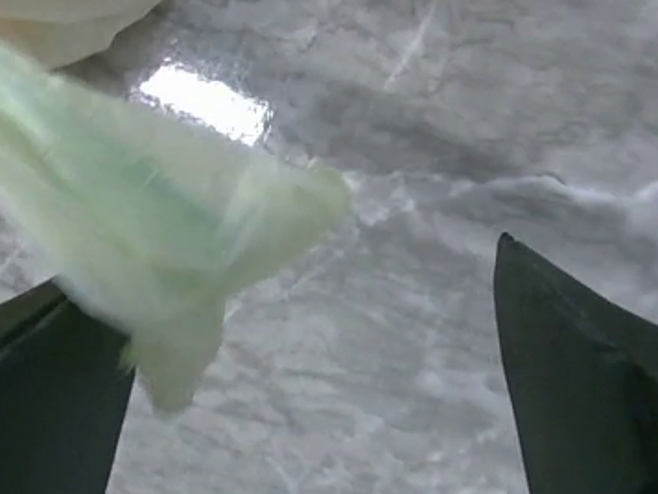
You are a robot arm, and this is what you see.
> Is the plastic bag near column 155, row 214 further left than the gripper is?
yes
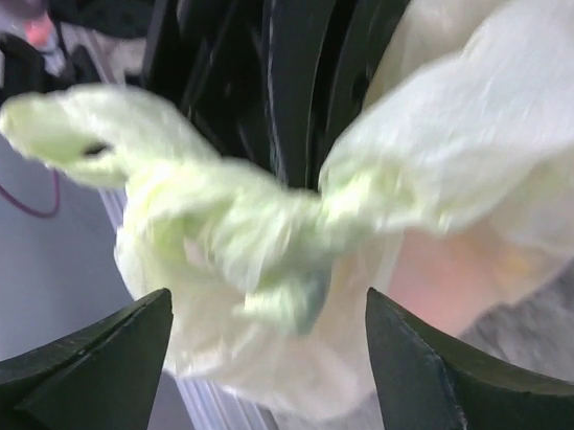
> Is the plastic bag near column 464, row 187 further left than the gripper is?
no
